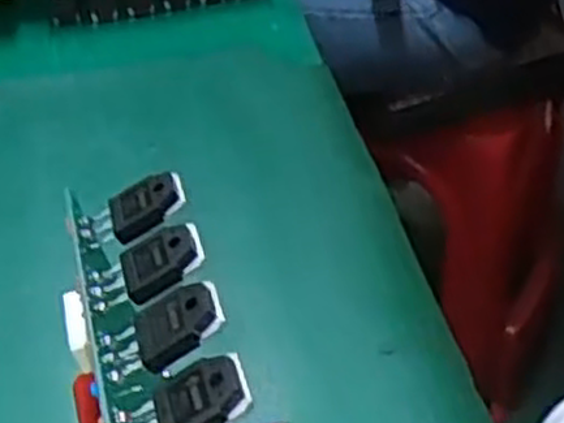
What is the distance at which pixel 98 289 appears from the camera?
0.23 metres

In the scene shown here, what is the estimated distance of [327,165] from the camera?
465mm

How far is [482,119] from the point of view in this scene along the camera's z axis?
0.99 meters

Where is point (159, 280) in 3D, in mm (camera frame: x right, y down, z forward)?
(-28, 16, 222)

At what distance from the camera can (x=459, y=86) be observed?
960 millimetres

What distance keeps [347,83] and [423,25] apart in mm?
91

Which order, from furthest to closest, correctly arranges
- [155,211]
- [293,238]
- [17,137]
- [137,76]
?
[137,76] → [17,137] → [293,238] → [155,211]

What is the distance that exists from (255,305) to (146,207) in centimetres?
15.3

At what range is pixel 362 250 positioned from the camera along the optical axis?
0.43m

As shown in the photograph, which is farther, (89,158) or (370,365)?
(89,158)

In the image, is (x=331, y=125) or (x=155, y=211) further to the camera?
(x=331, y=125)

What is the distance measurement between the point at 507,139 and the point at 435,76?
117mm

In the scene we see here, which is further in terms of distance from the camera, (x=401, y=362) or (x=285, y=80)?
(x=285, y=80)

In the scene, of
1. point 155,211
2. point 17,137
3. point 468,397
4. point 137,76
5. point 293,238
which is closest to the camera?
point 155,211

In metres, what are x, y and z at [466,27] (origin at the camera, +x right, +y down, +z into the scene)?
(0.174, -0.173, 0.923)

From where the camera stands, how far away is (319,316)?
0.39m

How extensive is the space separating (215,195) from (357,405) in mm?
146

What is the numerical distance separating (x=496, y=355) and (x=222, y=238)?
2.725 feet

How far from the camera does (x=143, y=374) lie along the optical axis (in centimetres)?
20.7

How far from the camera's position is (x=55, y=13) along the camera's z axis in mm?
573

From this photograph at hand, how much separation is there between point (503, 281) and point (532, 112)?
0.23 m

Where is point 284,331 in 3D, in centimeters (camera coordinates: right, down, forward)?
(0.1, 4.6, 37.5)

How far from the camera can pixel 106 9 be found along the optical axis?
578mm
